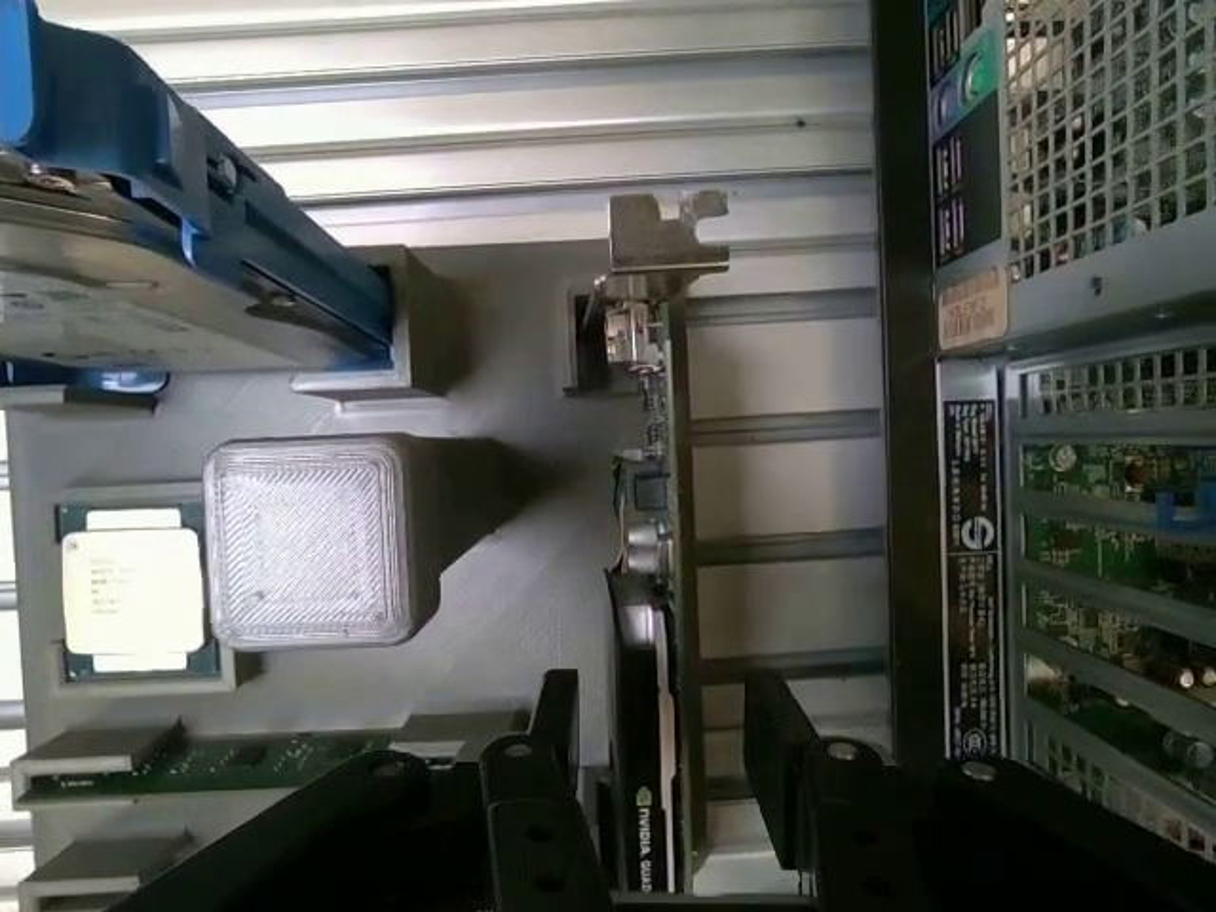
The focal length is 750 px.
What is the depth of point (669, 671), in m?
0.162
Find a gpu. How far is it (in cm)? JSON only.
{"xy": [650, 569], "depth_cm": 16.7}
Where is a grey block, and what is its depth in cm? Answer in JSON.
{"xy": [304, 542], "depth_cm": 9.8}
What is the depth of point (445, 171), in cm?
24.3
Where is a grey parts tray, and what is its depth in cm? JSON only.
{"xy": [512, 626], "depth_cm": 24.0}
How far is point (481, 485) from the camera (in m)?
0.213
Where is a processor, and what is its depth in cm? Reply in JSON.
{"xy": [128, 588], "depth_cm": 22.3}
